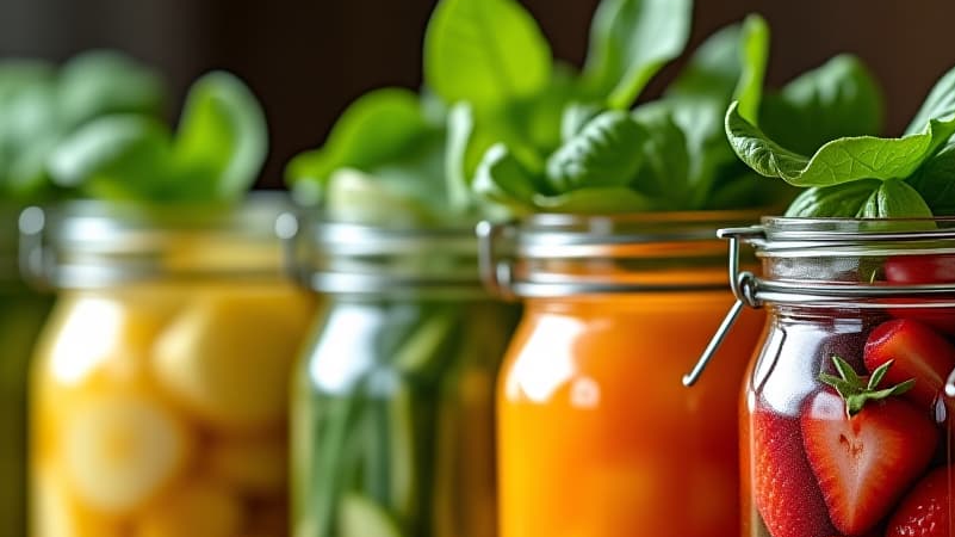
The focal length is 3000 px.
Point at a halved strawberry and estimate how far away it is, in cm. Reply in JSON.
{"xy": [864, 446], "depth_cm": 68.9}
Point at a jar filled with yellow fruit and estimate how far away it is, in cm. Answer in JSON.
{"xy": [160, 461], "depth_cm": 88.4}
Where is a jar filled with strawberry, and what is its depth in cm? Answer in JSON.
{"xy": [872, 517], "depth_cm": 69.0}
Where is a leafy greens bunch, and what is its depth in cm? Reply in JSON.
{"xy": [897, 160], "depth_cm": 69.8}
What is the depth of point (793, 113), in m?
0.788
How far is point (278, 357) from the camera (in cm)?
89.5
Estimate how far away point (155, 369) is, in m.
0.887
